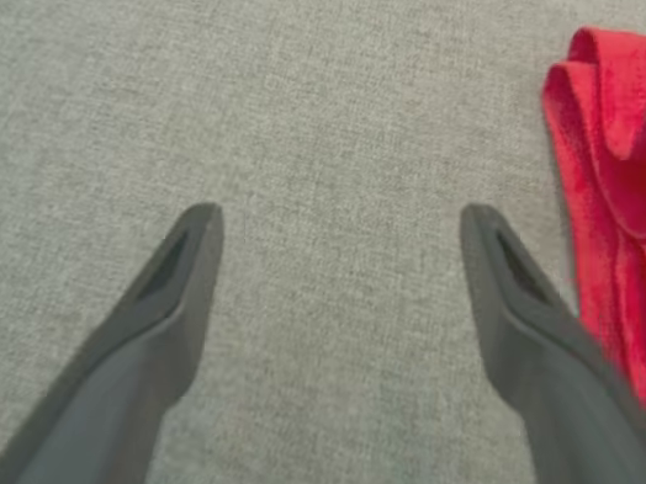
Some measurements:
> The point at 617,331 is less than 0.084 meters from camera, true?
No
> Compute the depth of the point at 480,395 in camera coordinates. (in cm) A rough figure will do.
14 centimeters
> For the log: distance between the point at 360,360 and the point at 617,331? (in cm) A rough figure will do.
6 centimeters
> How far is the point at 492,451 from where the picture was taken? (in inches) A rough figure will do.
5 inches
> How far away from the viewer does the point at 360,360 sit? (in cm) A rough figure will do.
14 centimeters
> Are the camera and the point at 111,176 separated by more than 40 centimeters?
No
